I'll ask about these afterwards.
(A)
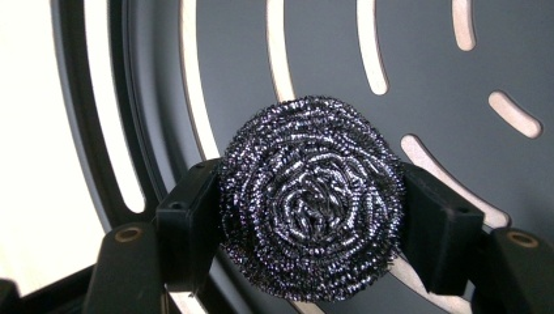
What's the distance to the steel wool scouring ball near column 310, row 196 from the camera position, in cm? 6.7
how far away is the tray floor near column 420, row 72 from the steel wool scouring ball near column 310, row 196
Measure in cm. 9.3
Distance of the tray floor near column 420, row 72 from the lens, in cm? 12.5
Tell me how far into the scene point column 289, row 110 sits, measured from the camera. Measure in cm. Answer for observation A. 7.3
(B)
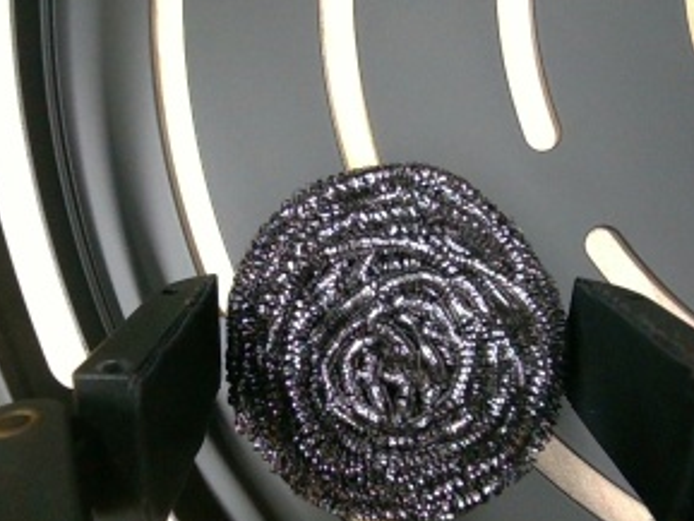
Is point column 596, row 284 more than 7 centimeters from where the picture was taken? Yes.
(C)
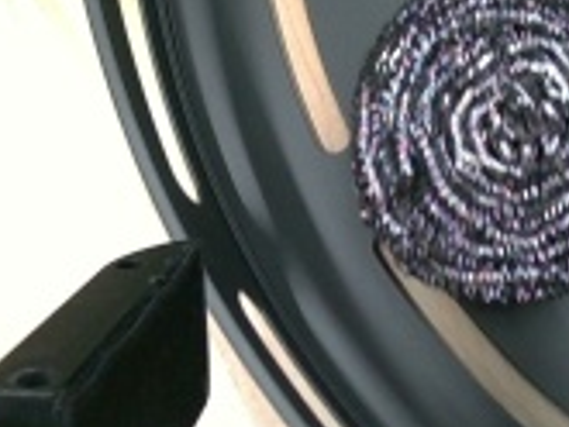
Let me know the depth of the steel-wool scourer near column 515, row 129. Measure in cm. 12.6
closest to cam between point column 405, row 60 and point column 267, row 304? point column 405, row 60
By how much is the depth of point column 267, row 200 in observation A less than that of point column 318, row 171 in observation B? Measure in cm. 5.4
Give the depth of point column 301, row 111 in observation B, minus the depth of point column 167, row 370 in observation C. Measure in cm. 3.7
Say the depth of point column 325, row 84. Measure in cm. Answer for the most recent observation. 17.5
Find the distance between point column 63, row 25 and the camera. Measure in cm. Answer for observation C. 19.1
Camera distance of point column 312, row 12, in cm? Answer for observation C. 17.7
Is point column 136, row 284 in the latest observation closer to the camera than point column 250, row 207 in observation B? Yes.
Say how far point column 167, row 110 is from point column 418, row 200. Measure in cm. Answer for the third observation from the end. 11.0
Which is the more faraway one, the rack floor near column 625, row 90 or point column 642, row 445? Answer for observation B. rack floor near column 625, row 90
